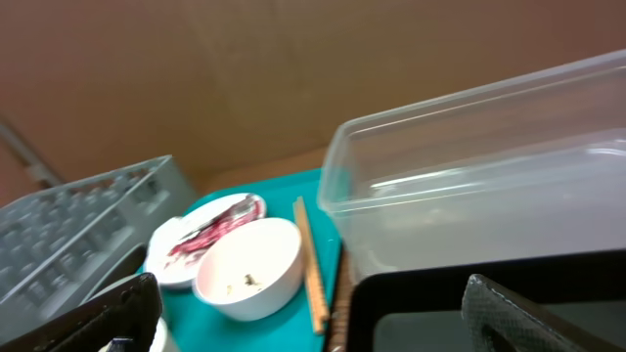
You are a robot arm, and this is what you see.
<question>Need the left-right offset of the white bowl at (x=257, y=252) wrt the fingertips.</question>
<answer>Left 0.07m.</answer>
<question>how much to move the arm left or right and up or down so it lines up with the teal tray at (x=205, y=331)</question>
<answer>Left 0.11m, then down 0.21m.</answer>
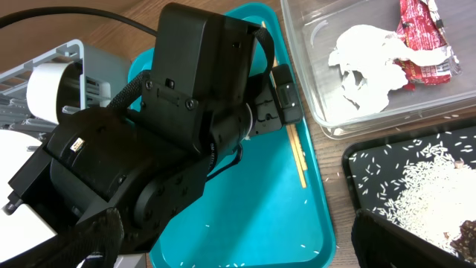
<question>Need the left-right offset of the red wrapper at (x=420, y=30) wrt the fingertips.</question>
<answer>Right 0.21m.</answer>
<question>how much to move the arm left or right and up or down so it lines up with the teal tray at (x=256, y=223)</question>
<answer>Right 0.03m, then down 0.20m.</answer>
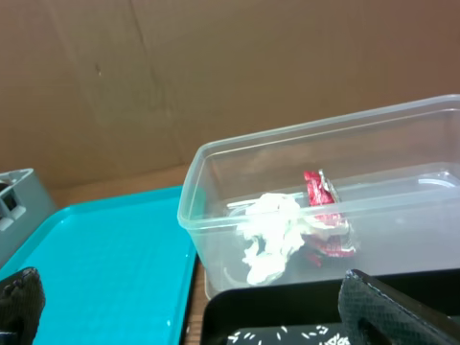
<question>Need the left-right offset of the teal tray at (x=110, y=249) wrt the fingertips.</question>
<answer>Left 0.12m.</answer>
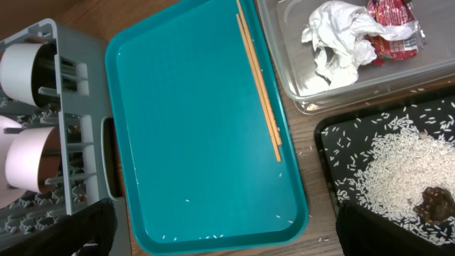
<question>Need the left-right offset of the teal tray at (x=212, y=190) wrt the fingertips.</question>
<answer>Left 0.02m.</answer>
